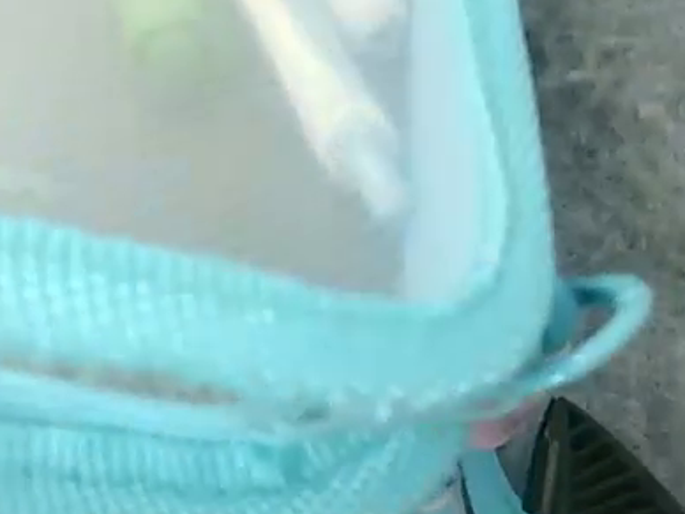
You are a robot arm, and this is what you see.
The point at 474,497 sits 5.7 inches from the camera.
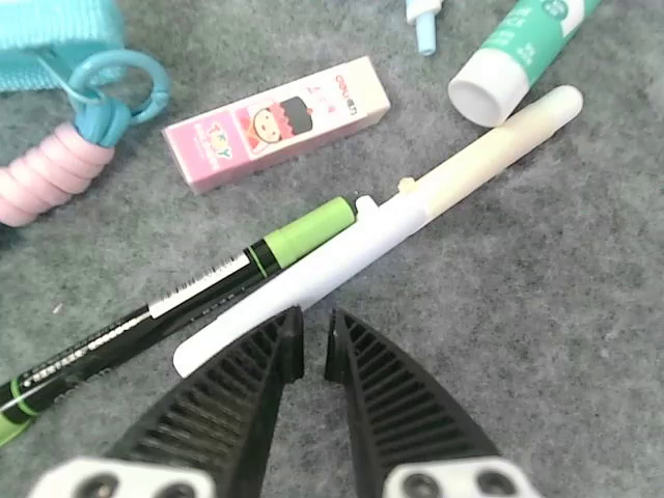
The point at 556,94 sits 5.7 inches from the camera.
